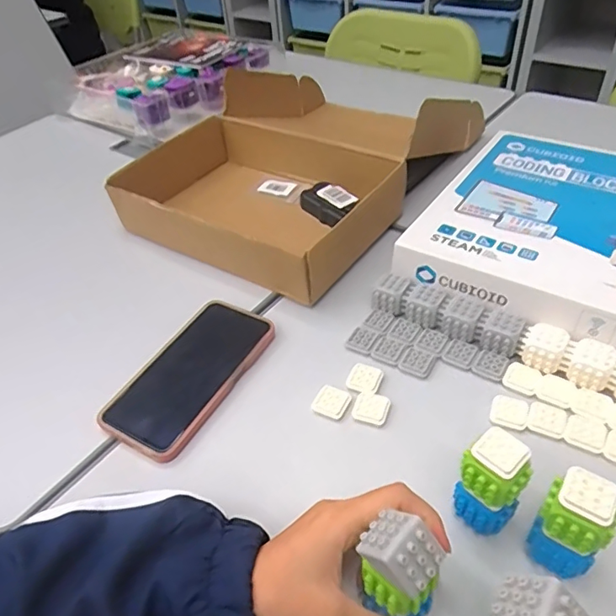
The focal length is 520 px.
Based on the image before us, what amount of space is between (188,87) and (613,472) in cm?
78.7

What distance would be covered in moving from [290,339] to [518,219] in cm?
26.3

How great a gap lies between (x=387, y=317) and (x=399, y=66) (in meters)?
0.877

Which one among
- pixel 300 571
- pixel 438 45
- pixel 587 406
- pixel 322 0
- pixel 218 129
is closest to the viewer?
pixel 300 571

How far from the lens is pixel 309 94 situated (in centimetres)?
85.8

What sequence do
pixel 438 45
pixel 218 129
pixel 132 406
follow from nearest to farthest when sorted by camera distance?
pixel 132 406
pixel 218 129
pixel 438 45

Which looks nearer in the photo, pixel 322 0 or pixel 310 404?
pixel 310 404

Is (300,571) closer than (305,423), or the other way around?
(300,571)

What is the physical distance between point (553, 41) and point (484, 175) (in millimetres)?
1362

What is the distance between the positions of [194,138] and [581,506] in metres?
0.617

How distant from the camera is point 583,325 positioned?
43.6 centimetres

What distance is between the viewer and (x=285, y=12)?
2.013 meters

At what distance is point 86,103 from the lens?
0.952m

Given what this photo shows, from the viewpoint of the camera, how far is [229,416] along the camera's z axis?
44.8cm

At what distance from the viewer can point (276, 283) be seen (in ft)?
1.788

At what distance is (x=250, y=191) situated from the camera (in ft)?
2.327

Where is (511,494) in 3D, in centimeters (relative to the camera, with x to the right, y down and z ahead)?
(12.3, 11.3, 31.3)

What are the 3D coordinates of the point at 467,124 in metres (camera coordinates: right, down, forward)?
(0.219, -0.253, 0.709)

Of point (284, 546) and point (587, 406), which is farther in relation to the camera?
point (587, 406)

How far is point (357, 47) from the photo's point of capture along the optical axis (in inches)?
46.26

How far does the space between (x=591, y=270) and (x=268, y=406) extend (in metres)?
0.312

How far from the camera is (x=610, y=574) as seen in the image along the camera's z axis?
0.331 meters

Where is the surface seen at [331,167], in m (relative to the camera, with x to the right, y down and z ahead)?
(0.031, -0.178, 0.656)
